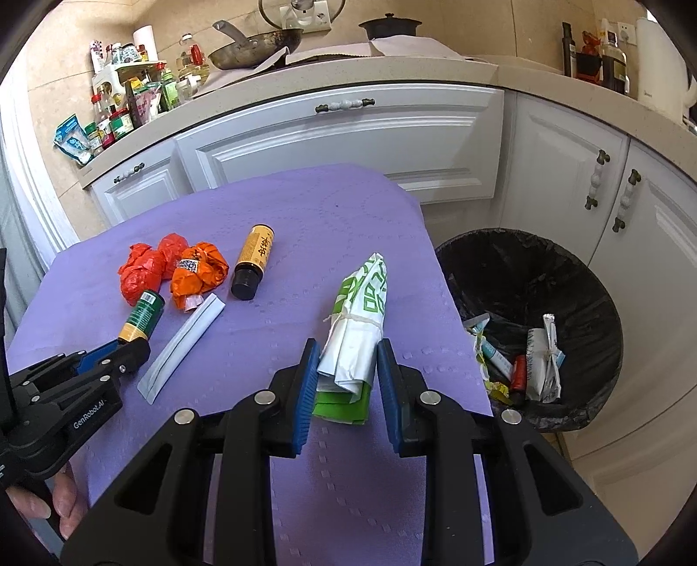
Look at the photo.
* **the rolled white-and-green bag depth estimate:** 12.4 cm
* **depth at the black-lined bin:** 32.3 cm
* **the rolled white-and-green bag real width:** 2.2 cm
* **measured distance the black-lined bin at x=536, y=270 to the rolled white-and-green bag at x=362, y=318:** 33.5 cm
